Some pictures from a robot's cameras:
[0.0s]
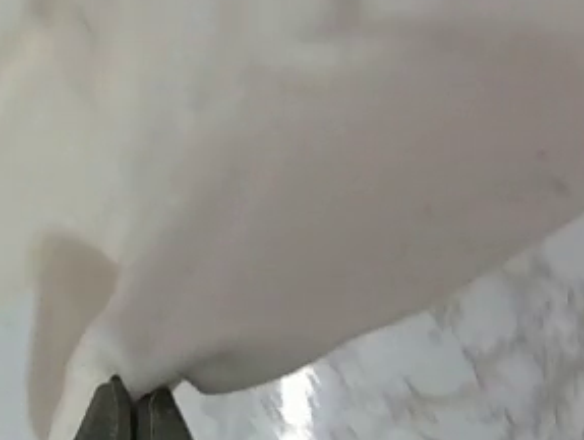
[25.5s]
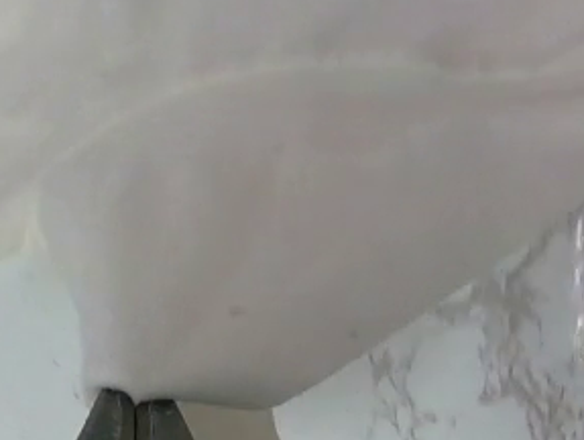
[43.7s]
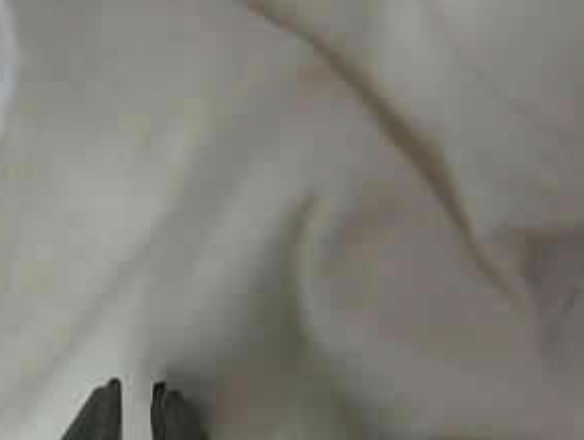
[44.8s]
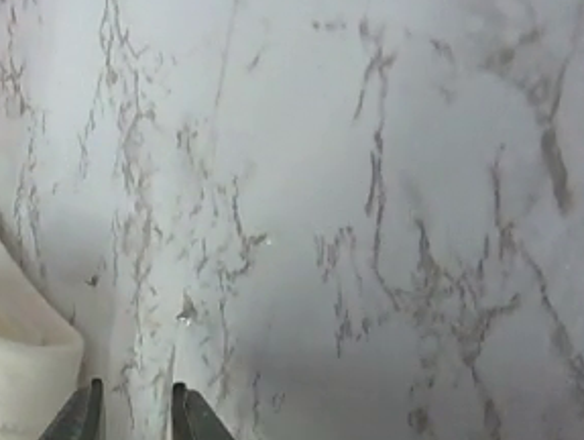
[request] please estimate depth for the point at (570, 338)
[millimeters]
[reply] 109 millimetres
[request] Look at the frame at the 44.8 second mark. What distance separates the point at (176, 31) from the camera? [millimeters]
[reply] 166 millimetres
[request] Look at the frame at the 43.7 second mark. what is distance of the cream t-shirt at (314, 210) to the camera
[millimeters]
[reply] 138 millimetres
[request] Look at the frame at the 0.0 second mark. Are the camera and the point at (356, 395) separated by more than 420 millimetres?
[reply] No
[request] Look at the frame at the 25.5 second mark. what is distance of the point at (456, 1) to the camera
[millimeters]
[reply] 272 millimetres
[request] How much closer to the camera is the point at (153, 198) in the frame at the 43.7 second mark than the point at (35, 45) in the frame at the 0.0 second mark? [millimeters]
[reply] 168 millimetres
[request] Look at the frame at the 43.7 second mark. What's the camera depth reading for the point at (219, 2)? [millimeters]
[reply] 168 millimetres
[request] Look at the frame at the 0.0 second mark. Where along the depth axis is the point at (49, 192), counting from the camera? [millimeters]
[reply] 336 millimetres
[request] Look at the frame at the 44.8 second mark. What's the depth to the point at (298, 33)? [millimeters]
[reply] 142 millimetres
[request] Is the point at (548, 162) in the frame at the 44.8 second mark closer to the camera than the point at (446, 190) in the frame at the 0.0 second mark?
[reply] Yes
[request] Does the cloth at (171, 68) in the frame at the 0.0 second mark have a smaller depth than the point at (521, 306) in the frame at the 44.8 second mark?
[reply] No
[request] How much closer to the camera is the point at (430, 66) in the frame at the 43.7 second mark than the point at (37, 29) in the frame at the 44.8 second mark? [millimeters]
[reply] 75 millimetres
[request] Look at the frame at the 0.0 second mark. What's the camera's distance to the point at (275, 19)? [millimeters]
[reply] 299 millimetres
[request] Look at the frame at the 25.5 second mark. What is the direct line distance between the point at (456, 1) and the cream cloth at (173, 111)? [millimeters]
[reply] 101 millimetres
